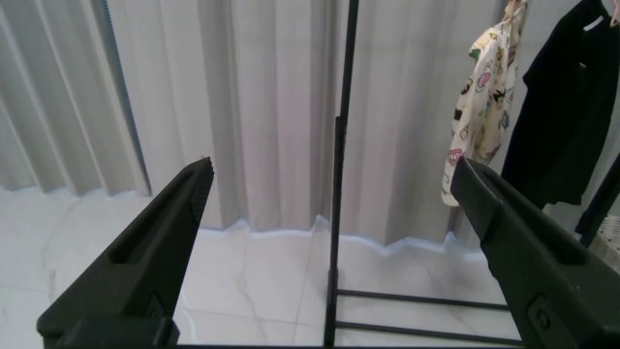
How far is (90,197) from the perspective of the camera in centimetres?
167.1

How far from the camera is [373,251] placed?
54.82 inches

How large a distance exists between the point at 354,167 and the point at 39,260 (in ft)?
4.483

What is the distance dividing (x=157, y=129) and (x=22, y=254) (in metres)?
0.766

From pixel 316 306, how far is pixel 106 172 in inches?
51.48

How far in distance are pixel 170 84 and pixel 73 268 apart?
2.725 ft

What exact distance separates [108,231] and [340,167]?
120.4 centimetres

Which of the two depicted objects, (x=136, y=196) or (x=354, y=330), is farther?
(x=136, y=196)

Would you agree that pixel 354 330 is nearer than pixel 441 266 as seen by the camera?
Yes

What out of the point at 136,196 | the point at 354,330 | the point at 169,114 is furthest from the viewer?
the point at 136,196

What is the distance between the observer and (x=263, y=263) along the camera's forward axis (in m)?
1.315

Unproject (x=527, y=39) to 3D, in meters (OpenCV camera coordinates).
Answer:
(0.731, -0.457, 1.042)

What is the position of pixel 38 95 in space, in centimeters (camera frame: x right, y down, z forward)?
(-127.1, -38.1, 147.0)

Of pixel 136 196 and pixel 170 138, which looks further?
pixel 136 196

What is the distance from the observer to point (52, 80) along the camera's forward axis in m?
1.465

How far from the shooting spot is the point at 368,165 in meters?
1.367

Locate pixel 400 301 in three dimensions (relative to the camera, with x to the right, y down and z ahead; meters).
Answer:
(0.345, 0.467, 1.178)

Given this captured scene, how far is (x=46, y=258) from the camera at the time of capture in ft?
4.255

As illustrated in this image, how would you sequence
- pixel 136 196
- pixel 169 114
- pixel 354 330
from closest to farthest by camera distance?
pixel 354 330 < pixel 169 114 < pixel 136 196

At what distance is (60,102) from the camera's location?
59.61 inches

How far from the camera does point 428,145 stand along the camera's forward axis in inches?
50.23

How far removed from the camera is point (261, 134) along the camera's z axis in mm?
1332

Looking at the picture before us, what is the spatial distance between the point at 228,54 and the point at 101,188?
1.127 meters
